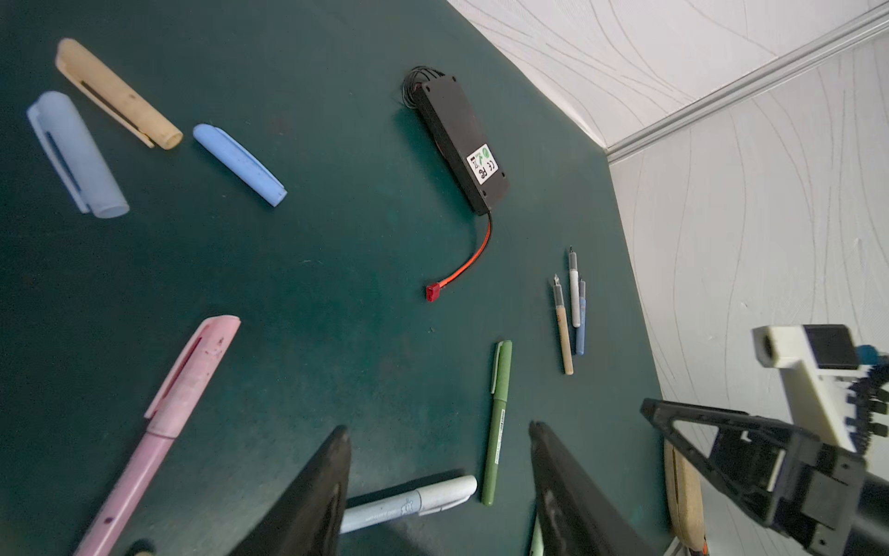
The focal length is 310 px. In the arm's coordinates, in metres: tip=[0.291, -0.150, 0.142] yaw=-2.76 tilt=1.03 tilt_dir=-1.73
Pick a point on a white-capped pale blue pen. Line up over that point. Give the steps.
White-capped pale blue pen: at (433, 499)
Spot straight below the gripper: (290, 422)
Gap right in the image ≈ 0.104 m
Gap up in the image ≈ -0.052 m
Image right, in the arm's axes = (cos(yaw), sin(yaw)) = (cos(-2.76), sin(-2.76)) = (-0.928, -0.372)
Image up, in the arm's axes = (-sin(yaw), cos(yaw)) = (0.372, -0.928)
Move = gap right × image right + gap up × image up = 0.104 × (-0.928, -0.372) + (-0.052) × (0.372, -0.928) = (-0.116, 0.010) m
New position = tip + move = (0.291, -0.150) + (-0.116, 0.010) = (0.175, -0.140) m
Distance to move = √((-0.116)² + 0.010²) = 0.116 m
Lined up to begin with (within 0.02 m)? 0.116 ≥ 0.02, so no
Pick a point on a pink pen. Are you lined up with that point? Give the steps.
Pink pen: at (199, 360)
Spot straight below the gripper: (290, 422)
Gap right in the image ≈ -0.053 m
Gap up in the image ≈ 0.030 m
Image right, in the arm's axes = (cos(yaw), sin(yaw)) = (cos(-2.76), sin(-2.76)) = (-0.928, -0.372)
Image up, in the arm's axes = (-sin(yaw), cos(yaw)) = (0.372, -0.928)
Move = gap right × image right + gap up × image up = -0.053 × (-0.928, -0.372) + 0.030 × (0.372, -0.928) = (0.060, -0.008) m
New position = tip + move = (0.291, -0.150) + (0.060, -0.008) = (0.351, -0.158) m
Distance to move = √(0.060² + (-0.008)²) = 0.061 m
Lined up (within 0.02 m)? 0.061 ≥ 0.02, so no
